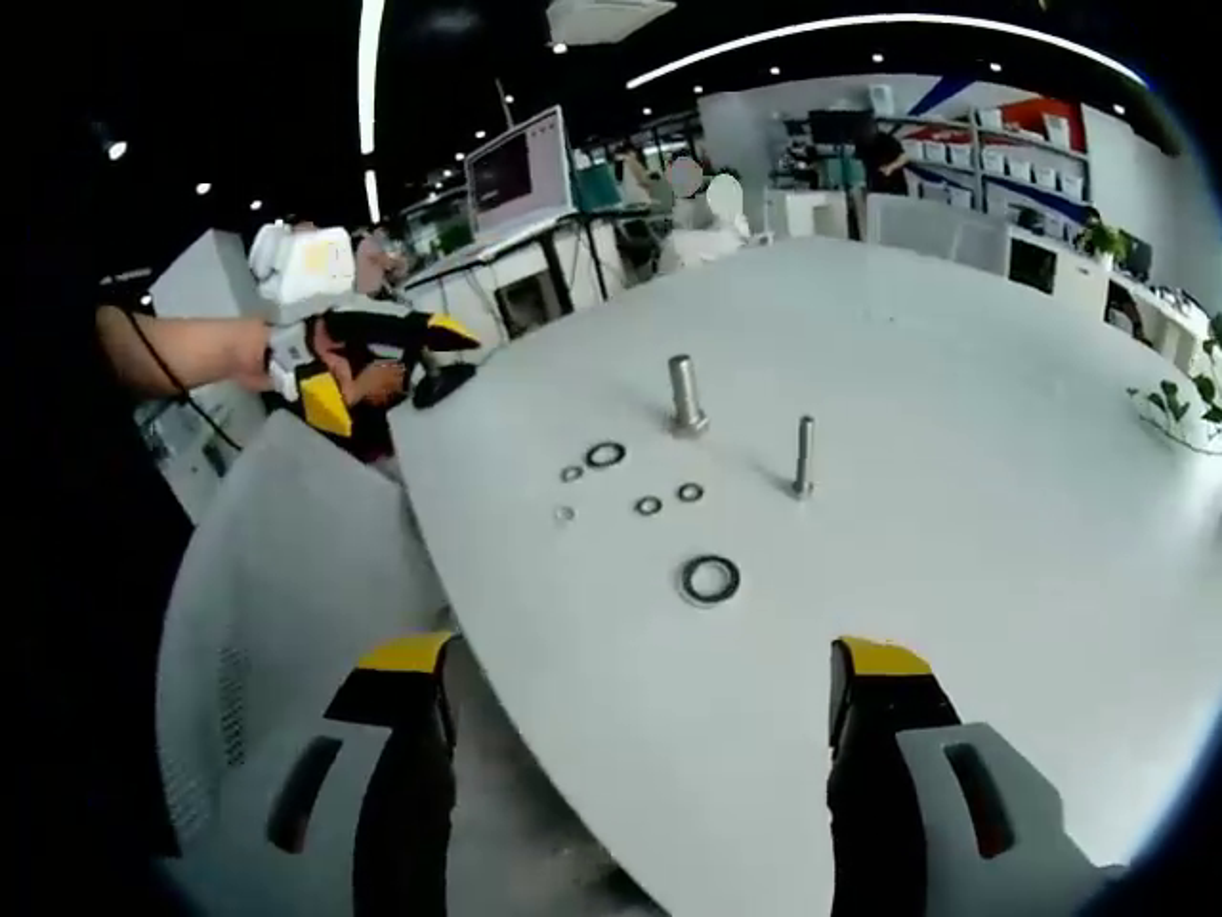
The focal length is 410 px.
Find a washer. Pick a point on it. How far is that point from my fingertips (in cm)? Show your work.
Where the fingertips would meet: at (637, 653), depth ≈ 12.5 cm
Washer: at (707, 600), depth ≈ 21.2 cm
Forward = object depth − fingertip depth = 21.2 − 12.5 = 8.7 cm
Right of the fingertips ≈ 4.1 cm
Down from the fingertips ≈ 1.1 cm
Straight-line distance = √(forward² + right² + down²) = √(8.7² + 4.1² + 1.1²) = 9.7 cm
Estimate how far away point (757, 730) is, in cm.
15.0
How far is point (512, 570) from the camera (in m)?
0.261
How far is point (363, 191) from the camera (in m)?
3.062
